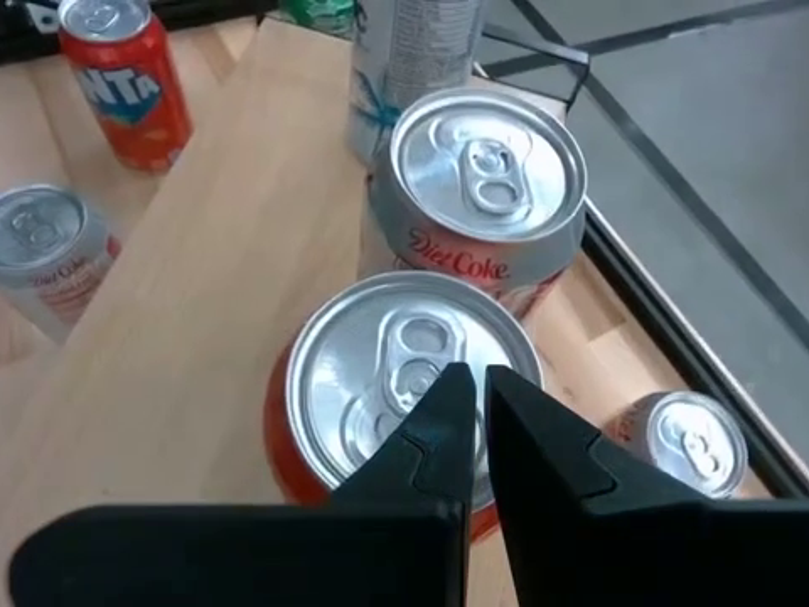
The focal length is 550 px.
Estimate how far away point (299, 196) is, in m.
0.28
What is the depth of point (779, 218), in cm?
173.4
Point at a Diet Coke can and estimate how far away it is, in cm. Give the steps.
Position in the image: (42, 245)
Opposite edges: (4, 292), (79, 201)
Size in the image = √((79 − 4)² + (292 − 201)²) = 118 px
Physical size ≈ 5.7 cm
Distance = focal length × physical size ÷ size in the image = 550 × 5.7 ÷ 118 = 26.6 cm
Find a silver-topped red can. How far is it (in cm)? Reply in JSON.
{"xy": [410, 321], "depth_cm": 12.1}
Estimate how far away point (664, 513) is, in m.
0.04
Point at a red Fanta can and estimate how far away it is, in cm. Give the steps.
Position in the image: (113, 36)
Opposite edges: (88, 99), (169, 57)
Size in the image = √((169 − 88)² + (99 − 57)²) = 91 px
Physical size ≈ 6.2 cm
Distance = focal length × physical size ÷ size in the image = 550 × 6.2 ÷ 91 = 37.5 cm
